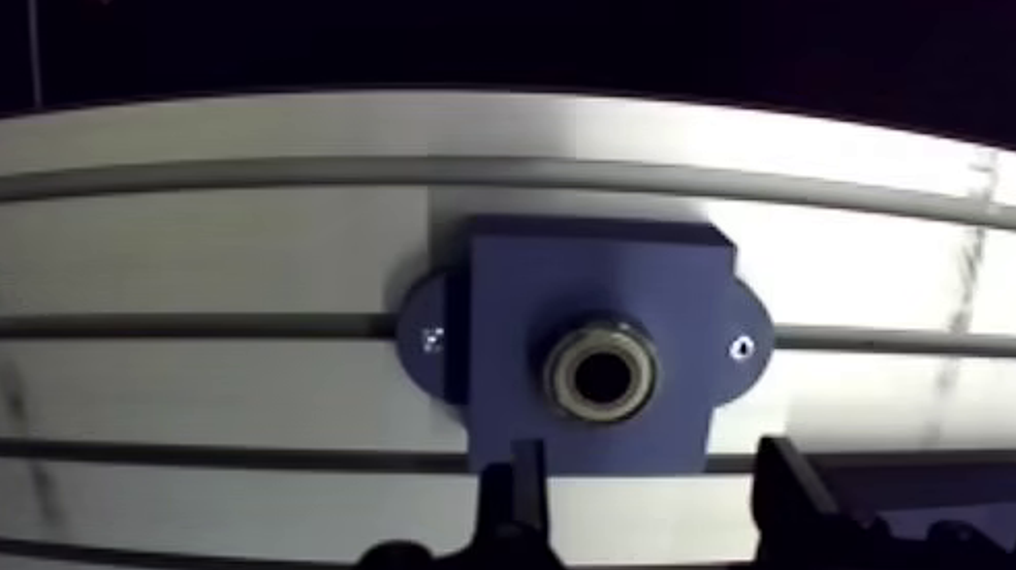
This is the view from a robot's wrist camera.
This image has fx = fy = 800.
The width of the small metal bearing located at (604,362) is 1.3 inches.
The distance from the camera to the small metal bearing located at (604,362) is 8.8 inches.
